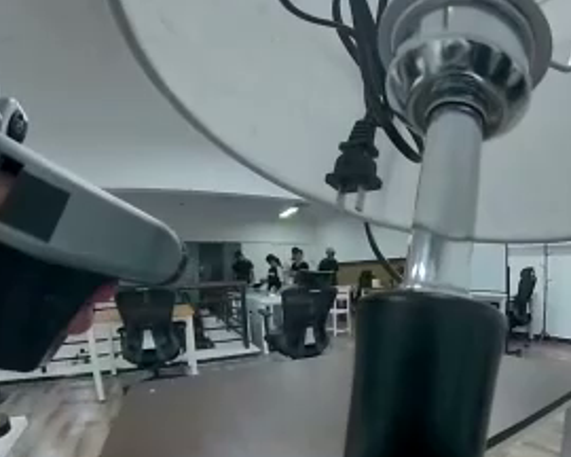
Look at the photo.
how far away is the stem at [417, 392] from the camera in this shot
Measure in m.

0.06 m.

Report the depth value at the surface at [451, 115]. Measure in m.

0.09 m.

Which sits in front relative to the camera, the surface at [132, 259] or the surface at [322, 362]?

The surface at [132, 259].

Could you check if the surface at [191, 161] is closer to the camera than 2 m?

Nope.

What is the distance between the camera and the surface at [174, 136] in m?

4.12 m.

